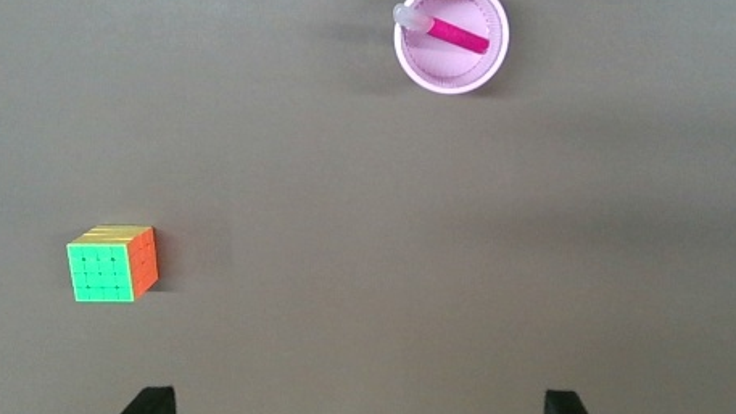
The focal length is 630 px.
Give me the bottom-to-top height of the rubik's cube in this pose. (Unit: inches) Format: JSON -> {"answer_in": 2.3}
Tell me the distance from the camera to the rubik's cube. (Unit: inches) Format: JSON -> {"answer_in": 23.1}
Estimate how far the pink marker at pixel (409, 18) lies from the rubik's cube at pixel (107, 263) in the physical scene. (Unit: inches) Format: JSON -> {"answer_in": 14.4}
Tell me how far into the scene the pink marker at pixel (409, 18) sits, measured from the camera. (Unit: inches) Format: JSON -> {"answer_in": 18.7}
